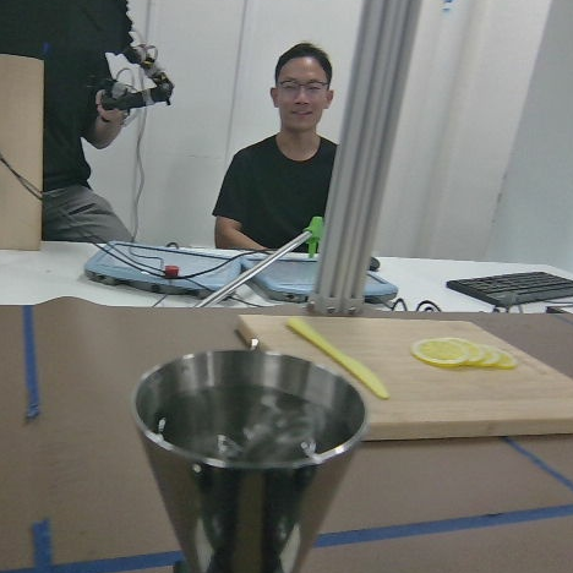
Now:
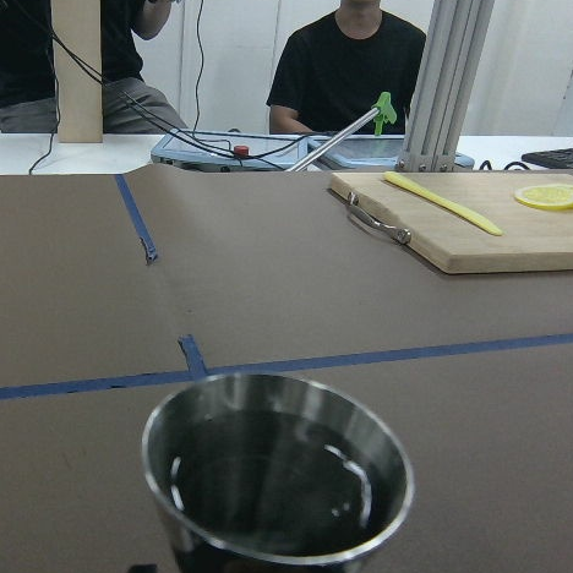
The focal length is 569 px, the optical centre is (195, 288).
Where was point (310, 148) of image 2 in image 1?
[242, 269]
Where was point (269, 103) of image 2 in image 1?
[215, 214]
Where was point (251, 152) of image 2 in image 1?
[182, 272]
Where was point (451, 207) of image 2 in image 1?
[345, 362]
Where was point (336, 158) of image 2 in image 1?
[265, 281]
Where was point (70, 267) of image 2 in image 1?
out of view
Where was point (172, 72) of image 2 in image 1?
[126, 174]
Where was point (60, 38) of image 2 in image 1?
[1, 153]
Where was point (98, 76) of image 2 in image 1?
[36, 191]
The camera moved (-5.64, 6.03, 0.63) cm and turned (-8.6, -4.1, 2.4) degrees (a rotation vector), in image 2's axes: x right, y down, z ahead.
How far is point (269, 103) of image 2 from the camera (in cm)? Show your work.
In image 1: (215, 214)
Lens distortion: small
With the camera's turn undone = (215, 214) rotated by (8.6, 4.1, -2.4) degrees = (252, 122)
Parallax in y = 122 - 103 = 19 px
Pixels from centre = 122 - 288 = -166 px
Depth = (focal length × move down - pixels from centre × move ahead) / parallax = (569 × 6.03 - (-166) × 0.63) / 19 = (3431.07 - (-104.58)) / 19 = 3535.65 / 19 = 186.1 cm
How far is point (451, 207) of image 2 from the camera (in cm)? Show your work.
In image 1: (345, 362)
Lens distortion: small
With the camera's turn undone = (345, 362) rotated by (8.6, 4.1, -2.4) degrees = (389, 270)
Parallax in y = 270 - 207 = 63 px
Pixels from centre = 270 - 288 = -18 px
Depth = (focal length × move down - pixels from centre × move ahead) / parallax = (569 × 6.03 - (-18) × 0.63) / 63 = (3431.07 - (-11.34)) / 63 = 3442.41 / 63 = 54.6 cm
